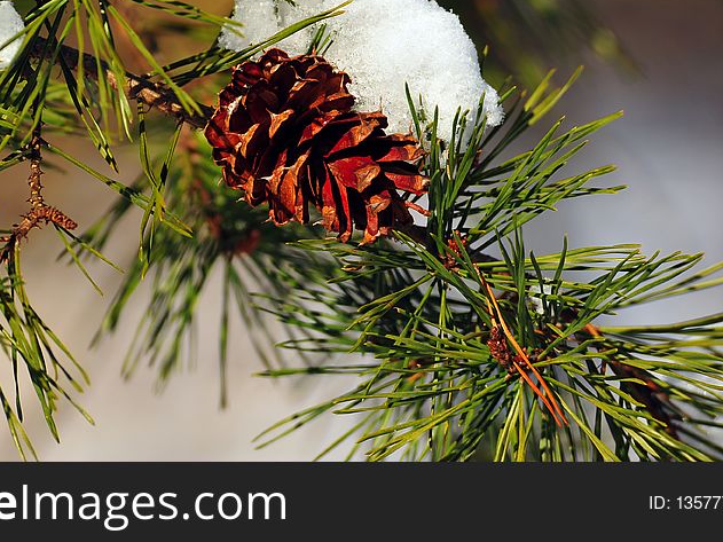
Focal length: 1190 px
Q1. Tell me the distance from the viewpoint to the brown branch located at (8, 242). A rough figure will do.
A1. 28 cm

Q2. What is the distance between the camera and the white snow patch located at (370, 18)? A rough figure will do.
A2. 29 cm

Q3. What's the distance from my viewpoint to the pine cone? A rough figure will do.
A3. 28 cm

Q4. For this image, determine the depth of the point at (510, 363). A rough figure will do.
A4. 27 cm

